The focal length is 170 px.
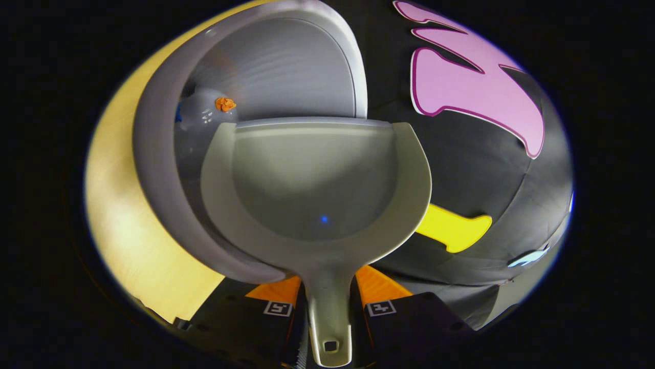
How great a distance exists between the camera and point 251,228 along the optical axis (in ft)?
0.43

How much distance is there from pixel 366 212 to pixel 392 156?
0.247ft

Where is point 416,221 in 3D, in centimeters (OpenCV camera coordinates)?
(7.6, 3.2, 12.4)

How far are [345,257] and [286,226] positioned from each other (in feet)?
0.21

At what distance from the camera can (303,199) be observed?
6.38 inches

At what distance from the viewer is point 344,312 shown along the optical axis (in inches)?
2.85

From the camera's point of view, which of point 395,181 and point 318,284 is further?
point 395,181

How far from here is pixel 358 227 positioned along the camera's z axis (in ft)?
0.51

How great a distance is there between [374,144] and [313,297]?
6.59 inches

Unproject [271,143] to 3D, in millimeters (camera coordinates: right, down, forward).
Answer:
(-58, -52, 155)

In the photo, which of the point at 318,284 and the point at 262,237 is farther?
the point at 262,237

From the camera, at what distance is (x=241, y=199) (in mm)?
146

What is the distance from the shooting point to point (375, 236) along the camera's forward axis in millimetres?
144

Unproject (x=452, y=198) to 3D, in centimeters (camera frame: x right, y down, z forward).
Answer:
(20.5, 1.9, 21.4)

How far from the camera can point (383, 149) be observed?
0.17m

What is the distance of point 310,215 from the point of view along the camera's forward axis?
0.16m

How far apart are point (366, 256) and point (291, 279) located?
0.06 metres

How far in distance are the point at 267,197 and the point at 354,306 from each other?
0.438ft

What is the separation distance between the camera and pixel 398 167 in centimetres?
16.9

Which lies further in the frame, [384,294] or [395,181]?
[395,181]

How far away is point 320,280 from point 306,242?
53 mm
